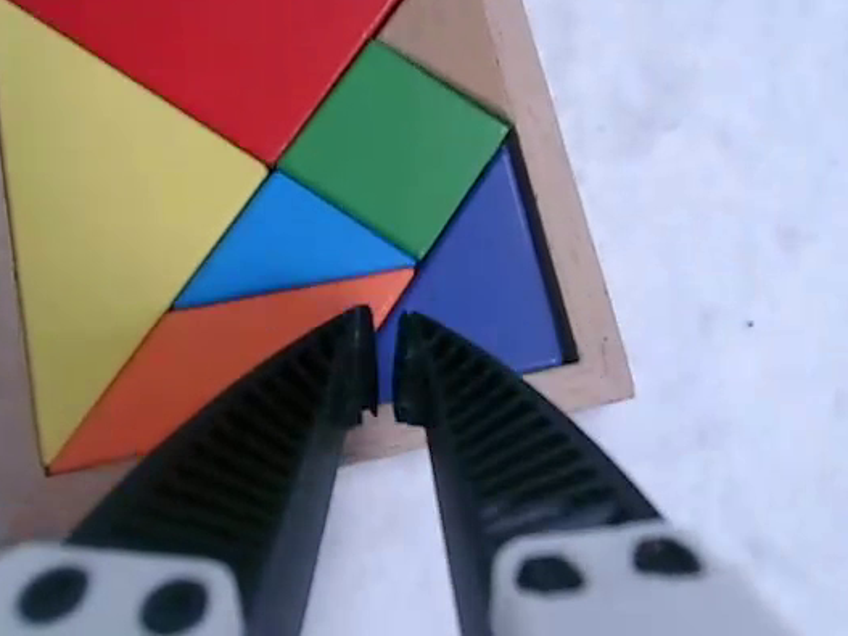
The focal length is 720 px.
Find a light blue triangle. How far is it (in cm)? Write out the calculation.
Position in the image: (293, 242)
Opposite edges: (275, 173), (296, 287)
Size in pixels = sqrt((296 - 275)**2 + (287 - 173)**2) = 116 px
True size ~ 2.3 cm
Depth = focal length * true size / size in pixels = 720 * 2.3 / 116 = 14.3 cm
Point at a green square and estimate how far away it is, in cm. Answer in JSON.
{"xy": [388, 144], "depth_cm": 14.7}
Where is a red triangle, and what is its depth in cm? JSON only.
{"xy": [227, 26], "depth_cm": 15.2}
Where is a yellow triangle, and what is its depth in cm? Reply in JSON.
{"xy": [100, 187], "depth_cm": 14.2}
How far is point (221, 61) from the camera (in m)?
0.150
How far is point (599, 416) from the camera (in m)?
0.148
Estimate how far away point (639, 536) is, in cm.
7.9
